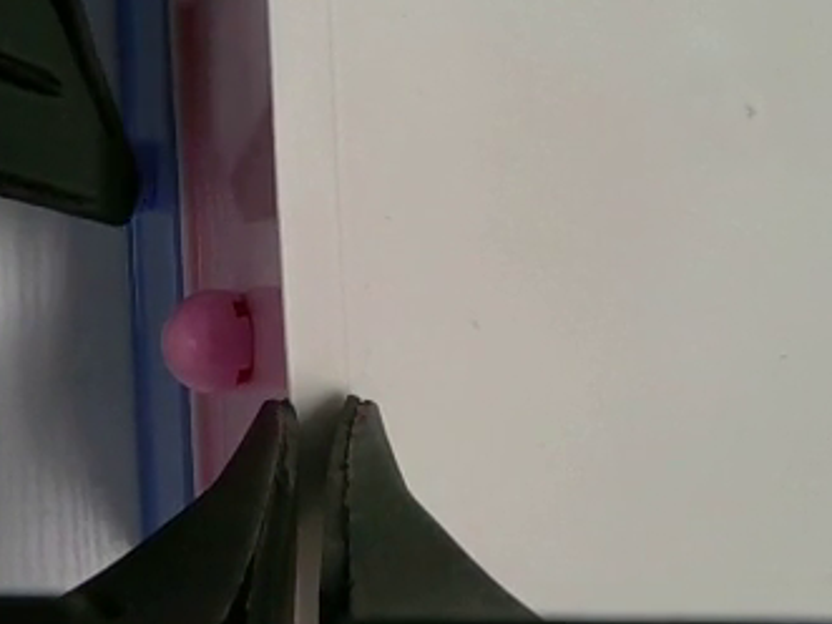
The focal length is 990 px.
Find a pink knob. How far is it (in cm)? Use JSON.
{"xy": [209, 325], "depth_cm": 15.5}
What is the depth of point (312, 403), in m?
0.13
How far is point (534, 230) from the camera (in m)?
0.16
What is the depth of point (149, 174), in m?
0.22
